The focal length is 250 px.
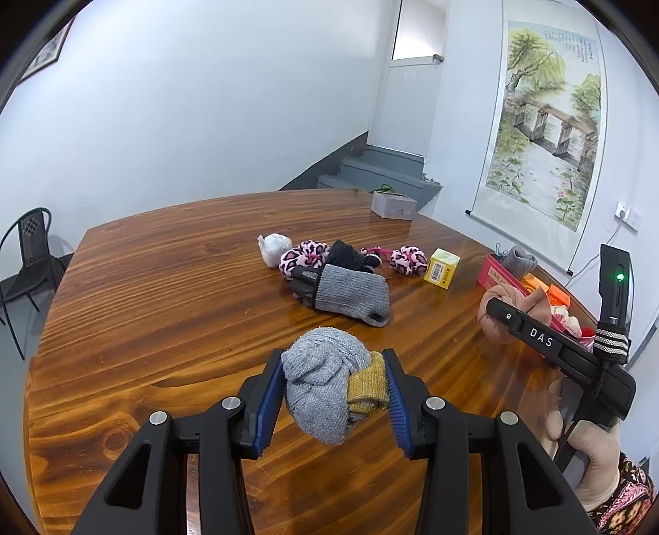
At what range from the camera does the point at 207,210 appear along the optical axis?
56.2cm

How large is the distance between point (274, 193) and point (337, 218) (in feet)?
0.894

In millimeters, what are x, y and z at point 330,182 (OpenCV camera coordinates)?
(-20, -893, 1986)

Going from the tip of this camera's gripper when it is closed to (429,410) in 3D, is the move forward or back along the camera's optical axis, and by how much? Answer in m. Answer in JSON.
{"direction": "back", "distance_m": 0.062}

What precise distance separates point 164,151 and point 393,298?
1.794m

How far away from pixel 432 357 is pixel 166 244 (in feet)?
1.547

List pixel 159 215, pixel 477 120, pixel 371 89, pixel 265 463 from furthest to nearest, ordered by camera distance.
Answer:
pixel 371 89 → pixel 477 120 → pixel 159 215 → pixel 265 463

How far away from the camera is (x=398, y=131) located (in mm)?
1788

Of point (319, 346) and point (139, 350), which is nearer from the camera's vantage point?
point (319, 346)

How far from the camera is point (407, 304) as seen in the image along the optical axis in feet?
1.111

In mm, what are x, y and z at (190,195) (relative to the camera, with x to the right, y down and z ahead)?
(-1035, -681, 1538)

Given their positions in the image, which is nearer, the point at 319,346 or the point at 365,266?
the point at 319,346

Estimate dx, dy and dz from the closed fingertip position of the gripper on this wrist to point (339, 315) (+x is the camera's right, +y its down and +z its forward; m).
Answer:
(0.008, -0.004, 0.170)

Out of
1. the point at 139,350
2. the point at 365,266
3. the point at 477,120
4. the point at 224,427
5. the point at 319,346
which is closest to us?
the point at 224,427

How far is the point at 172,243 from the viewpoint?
403 millimetres

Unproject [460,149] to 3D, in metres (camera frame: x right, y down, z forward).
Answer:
(0.843, -0.930, 1.338)

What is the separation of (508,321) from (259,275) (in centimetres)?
31.3

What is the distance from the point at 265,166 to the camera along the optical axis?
5.726 feet

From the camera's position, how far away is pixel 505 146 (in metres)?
1.064

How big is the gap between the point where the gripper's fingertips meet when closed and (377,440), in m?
0.103

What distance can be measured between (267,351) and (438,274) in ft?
0.955

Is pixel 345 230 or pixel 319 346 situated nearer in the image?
pixel 319 346

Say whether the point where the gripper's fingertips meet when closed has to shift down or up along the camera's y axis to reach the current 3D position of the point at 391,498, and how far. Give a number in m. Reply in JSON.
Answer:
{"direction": "down", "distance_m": 0.115}

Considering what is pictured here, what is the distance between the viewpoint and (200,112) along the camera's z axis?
1.235 meters

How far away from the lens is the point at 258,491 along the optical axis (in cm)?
12.8

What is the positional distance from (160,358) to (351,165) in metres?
2.163

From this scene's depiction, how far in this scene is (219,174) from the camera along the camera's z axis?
1.581 metres
